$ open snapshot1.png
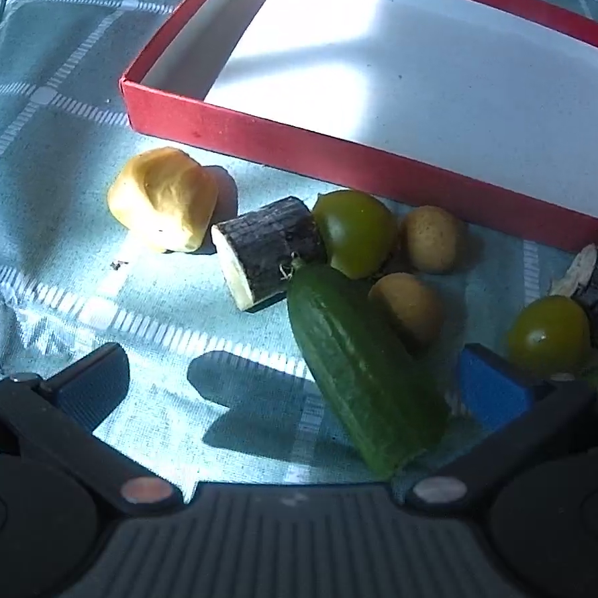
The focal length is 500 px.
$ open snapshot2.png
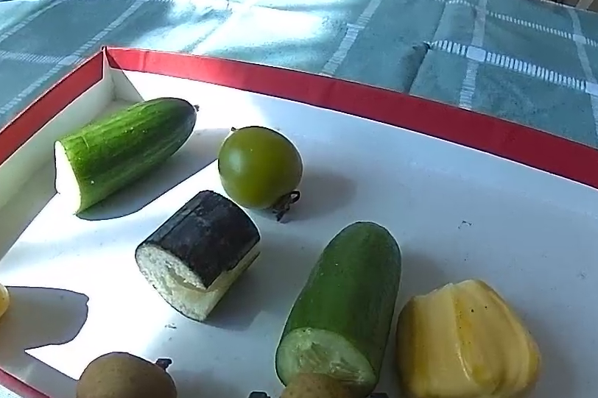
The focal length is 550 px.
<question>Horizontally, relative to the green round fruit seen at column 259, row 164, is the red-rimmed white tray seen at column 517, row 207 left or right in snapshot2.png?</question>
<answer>Right</answer>
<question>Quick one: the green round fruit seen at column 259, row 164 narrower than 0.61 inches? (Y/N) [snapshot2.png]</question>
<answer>N</answer>
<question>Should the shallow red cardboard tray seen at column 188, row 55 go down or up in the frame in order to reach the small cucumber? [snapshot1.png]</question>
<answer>Down</answer>
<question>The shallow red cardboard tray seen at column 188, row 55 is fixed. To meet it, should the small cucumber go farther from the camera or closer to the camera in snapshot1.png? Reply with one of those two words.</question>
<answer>Farther</answer>
